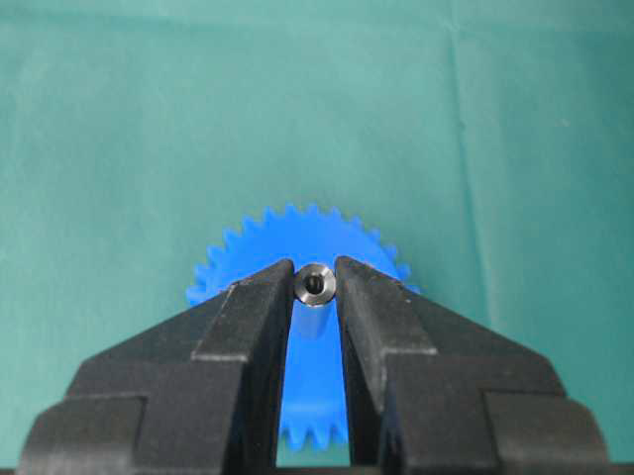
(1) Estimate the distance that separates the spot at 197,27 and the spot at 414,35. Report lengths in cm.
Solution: roughly 10.5cm
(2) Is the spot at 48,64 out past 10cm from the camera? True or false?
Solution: true
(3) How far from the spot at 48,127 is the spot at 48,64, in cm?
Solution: roughly 3.1cm
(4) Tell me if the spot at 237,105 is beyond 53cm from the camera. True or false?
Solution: false
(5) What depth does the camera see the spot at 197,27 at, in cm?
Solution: roughly 30.3cm
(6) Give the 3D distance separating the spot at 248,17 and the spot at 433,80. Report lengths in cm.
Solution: roughly 9.4cm
